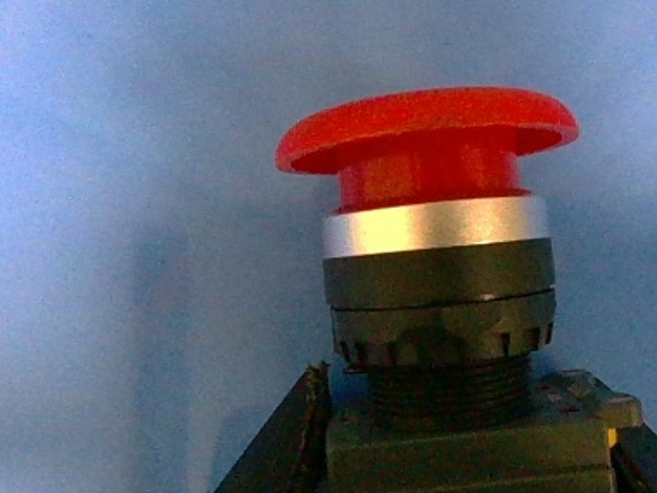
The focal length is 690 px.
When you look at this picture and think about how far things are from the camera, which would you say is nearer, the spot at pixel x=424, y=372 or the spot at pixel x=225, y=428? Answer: the spot at pixel x=424, y=372
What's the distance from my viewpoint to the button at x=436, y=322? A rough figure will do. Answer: 0.08 meters
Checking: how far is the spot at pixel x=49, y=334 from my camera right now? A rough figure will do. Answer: 0.11 meters
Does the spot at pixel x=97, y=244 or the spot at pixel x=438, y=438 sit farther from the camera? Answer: the spot at pixel x=97, y=244
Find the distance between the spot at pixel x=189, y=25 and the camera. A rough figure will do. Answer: 0.12 meters
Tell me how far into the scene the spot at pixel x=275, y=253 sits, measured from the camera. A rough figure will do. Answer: 0.11 meters
